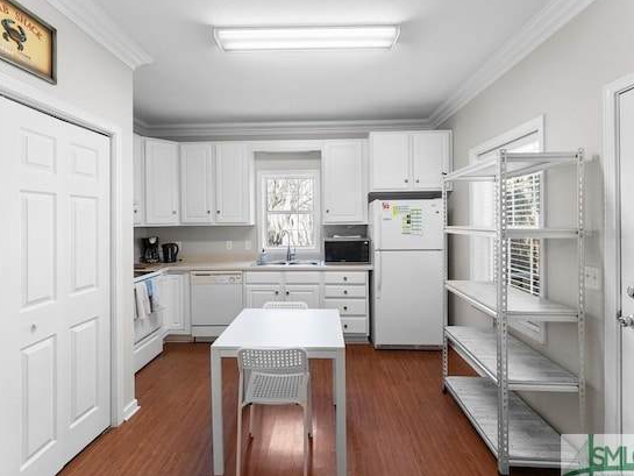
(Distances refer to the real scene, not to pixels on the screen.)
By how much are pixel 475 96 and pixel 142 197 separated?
12.3ft

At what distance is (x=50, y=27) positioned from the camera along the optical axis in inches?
72.6

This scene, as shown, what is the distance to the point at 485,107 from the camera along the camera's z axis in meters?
3.20

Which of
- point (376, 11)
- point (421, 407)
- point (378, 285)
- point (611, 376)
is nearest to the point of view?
point (611, 376)

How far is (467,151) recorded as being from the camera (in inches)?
143

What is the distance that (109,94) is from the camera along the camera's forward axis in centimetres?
236

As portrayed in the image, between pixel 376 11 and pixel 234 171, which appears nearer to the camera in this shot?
pixel 376 11

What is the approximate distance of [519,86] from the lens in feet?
8.69

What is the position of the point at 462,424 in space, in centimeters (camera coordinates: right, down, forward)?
(101, 130, 250)

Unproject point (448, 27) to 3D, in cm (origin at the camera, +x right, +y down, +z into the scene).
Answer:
(88, -142, 239)

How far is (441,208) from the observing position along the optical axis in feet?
12.8

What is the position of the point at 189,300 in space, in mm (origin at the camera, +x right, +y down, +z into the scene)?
(-1521, 745, 4143)

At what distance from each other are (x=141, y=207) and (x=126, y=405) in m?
2.32

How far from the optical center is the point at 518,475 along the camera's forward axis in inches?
79.3

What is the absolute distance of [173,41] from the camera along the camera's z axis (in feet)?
8.15

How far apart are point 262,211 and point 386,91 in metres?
2.20

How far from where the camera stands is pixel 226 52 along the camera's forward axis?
2636 mm

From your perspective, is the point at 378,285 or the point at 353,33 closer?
the point at 353,33

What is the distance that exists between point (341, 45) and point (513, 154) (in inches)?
53.0

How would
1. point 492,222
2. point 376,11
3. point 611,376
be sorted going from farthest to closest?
point 492,222, point 376,11, point 611,376

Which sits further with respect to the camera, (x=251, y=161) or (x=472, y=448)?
(x=251, y=161)

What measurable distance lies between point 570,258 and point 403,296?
193 centimetres

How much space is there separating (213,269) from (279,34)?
8.73 ft
